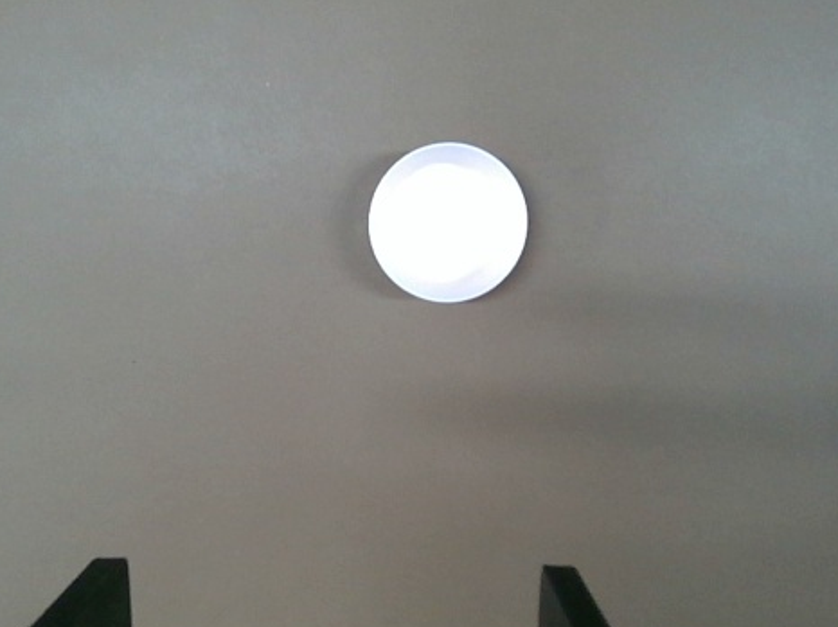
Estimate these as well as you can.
How far is the white bowl at x=446, y=225 from where the fingertips are? [cm] Format: JSON

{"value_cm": 43.1}

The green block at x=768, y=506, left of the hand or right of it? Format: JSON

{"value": null}

